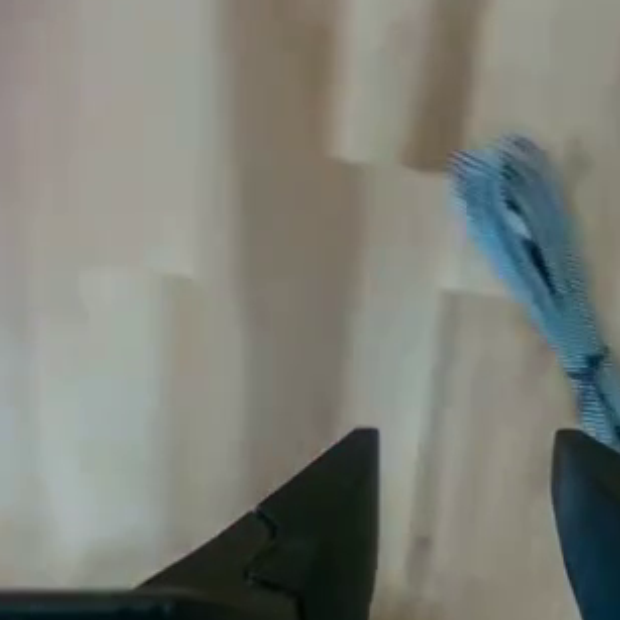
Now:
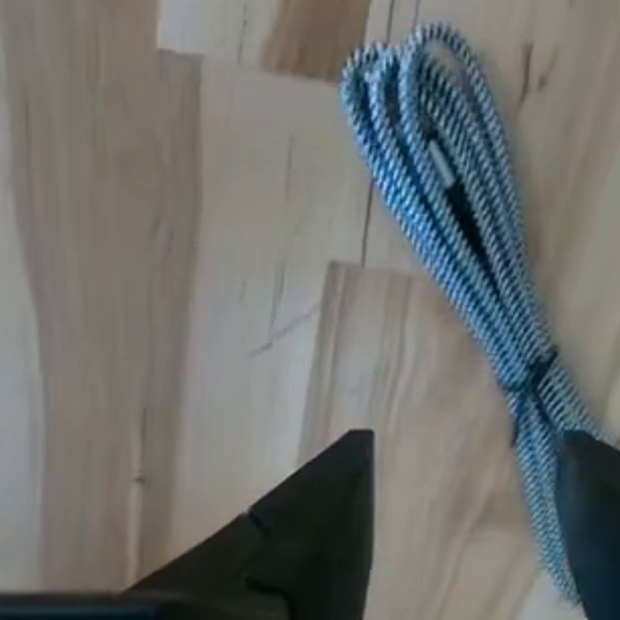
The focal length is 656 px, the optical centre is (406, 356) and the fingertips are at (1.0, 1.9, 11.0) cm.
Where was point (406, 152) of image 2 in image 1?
[496, 217]
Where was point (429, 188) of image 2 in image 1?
[512, 241]
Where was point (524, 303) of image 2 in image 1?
[581, 317]
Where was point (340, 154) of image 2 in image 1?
[449, 220]
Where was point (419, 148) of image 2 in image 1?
[504, 215]
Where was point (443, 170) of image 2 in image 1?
[521, 228]
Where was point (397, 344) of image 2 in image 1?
[493, 346]
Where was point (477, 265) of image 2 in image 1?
[546, 291]
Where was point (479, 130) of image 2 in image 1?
[545, 201]
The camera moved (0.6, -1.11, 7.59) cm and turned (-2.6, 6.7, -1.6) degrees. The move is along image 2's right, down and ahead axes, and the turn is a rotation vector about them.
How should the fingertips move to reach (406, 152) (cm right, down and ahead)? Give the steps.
In image 1: (496, 217)
Lens distortion: small
Without the rotation = (496, 217) rotated by (2.6, -6.7, 1.6) degrees = (424, 189)
Disparity in y = 189 − 152 = 37 px
Pixels from centre = 189 − 356 = -167 px
Depth = (focal length × move down − pixels from centre × move ahead) / disparity = (656 × (-1.11) − (-167) × 7.59) / 37 = (-728.16 − (-1267.53)) / 37 = 539.37 / 37 = 14.6 cm
Right of the camera = (x − centre x) × depth / focal length = (406 − 406) × 14.6 / 656 = 0.0 cm
Down from the camera = (y − centre y) × depth / focal length = (152 − 356) × 14.6 / 656 = -4.5 cm
Offset = (right, down, depth) − fingertips = (0.0, -4.5, 14.6) − (1.0, 1.9, 11.0) = (-1.0, -6.4, 3.6) cm
Would closing now pinch that exact spot? no
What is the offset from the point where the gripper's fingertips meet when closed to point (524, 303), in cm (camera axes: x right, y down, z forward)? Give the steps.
In image 1: (581, 317)
Lens distortion: small
Without the rotation = (581, 317) rotated by (2.6, -6.7, 1.6) degrees = (503, 292)
Disparity in x = 503 − 524 = -21 px
Pixels from centre = 503 − 406 = 97 px
Depth = (focal length × move right − pixels from centre × move ahead) / disparity = (656 × 0.6 − 97 × 7.59) / (-21) = (393.6 − 736.23) / (-21) = -342.63 / (-21) = 16.3 cm
Right of the camera = (x − centre x) × depth / focal length = (524 − 406) × 16.3 / 656 = 2.9 cm
Down from the camera = (y − centre y) × depth / focal length = (303 − 356) × 16.3 / 656 = -1.3 cm
Offset = (right, down, depth) − fingertips = (2.9, -1.3, 16.3) − (1.0, 1.9, 11.0) = (1.9, -3.2, 5.3) cm
Would closing now pinch that exact spot? no
